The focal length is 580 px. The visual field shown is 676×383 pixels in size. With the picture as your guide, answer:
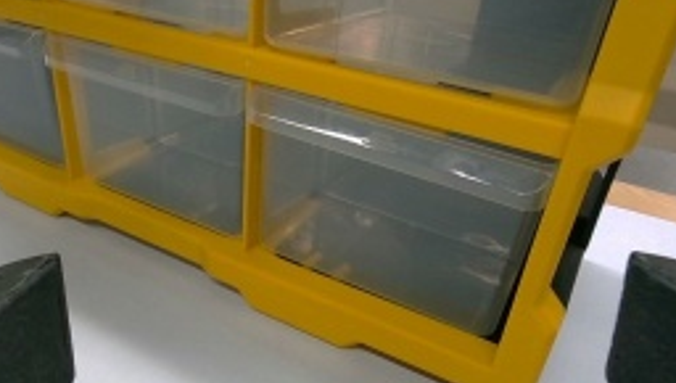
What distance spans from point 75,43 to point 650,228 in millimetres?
352

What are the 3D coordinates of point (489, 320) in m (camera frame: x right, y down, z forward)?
(0.059, 0.051, 0.228)

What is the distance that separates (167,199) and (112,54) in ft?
0.250

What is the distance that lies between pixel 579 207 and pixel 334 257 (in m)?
0.101

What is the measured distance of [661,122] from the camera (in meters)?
1.294

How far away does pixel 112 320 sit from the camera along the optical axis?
0.251m

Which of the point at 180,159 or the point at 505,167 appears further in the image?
the point at 180,159

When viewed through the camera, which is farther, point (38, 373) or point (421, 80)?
point (421, 80)

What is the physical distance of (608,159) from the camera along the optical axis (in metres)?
0.174

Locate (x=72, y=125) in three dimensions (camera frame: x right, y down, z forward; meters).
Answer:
(-0.143, -0.036, 0.301)

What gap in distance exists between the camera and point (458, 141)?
199 mm

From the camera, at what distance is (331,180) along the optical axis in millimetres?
241

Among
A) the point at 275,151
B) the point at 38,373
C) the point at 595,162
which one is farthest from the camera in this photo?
the point at 275,151

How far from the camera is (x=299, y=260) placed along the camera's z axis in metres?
0.264

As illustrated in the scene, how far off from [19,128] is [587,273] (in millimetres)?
337

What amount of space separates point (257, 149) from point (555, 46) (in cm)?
12.2

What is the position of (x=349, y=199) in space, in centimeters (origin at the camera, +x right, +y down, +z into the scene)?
(0.4, 0.4, 24.1)

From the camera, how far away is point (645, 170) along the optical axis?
1.533 metres

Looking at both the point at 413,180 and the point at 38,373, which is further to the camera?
the point at 413,180

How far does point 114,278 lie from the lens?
27.8 cm

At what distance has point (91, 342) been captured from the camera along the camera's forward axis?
238 millimetres

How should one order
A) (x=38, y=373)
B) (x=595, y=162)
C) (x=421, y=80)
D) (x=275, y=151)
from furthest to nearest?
(x=275, y=151), (x=421, y=80), (x=595, y=162), (x=38, y=373)

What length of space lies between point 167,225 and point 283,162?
3.13 inches
